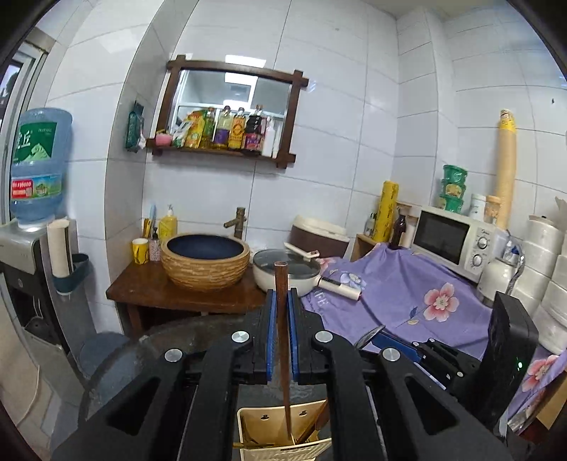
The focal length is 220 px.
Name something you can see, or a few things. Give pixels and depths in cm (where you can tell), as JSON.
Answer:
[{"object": "caddy", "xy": [253, 422], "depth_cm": 23.7}, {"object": "chopstick", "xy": [282, 319]}]

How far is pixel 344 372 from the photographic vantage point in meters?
0.058

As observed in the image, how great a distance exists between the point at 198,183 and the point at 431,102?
1438 mm

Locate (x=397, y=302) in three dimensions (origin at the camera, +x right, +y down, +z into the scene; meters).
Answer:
(0.502, 0.278, 0.828)

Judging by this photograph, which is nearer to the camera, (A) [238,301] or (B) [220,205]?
(A) [238,301]

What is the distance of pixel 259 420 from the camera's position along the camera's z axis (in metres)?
0.238

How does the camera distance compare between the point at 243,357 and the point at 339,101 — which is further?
the point at 339,101

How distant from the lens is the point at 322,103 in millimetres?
1062

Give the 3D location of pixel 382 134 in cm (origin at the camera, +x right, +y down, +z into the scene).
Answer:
(65.6, -68.3, 120.4)

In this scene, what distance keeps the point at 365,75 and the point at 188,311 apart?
164.4cm

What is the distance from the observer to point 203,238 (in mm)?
1015

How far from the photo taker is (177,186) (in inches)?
39.62

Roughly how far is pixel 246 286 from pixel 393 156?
123.4 cm

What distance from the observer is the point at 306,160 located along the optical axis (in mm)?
1141

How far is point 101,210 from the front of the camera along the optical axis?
58.6 cm

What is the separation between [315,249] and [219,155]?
67.4 centimetres

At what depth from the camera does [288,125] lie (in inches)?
40.61

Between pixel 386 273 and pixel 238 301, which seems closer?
pixel 238 301
